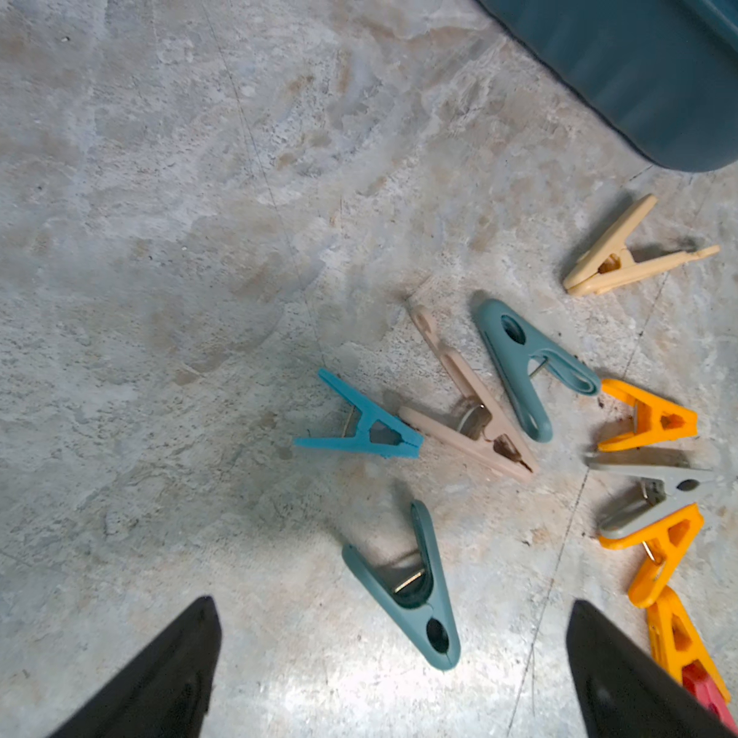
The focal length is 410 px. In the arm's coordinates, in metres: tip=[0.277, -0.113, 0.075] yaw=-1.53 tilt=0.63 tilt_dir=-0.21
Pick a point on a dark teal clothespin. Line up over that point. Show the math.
Dark teal clothespin: at (409, 587)
Going straight down, the gripper lands at: (362, 539)
Offset right in the picture ≈ 0.018 m
Offset up in the picture ≈ -0.017 m
Picture right, in the arm's axes = (cos(yaw), sin(yaw)) = (cos(-1.53), sin(-1.53)) = (0.041, -0.999)
Picture up, in the arm's axes = (-sin(yaw), cos(yaw)) = (0.999, 0.041)
Move = offset right * picture right + offset up * picture up = 0.018 * (0.041, -0.999) + (-0.017) * (0.999, 0.041) = (-0.016, -0.019) m
New position = tip + move = (0.277, -0.113) + (-0.016, -0.019) = (0.261, -0.132) m
Distance to move = sqrt((-0.016)^2 + (-0.019)^2) = 0.025 m
Already lined up (within 0.02 m)? 0.025 >= 0.02, so no
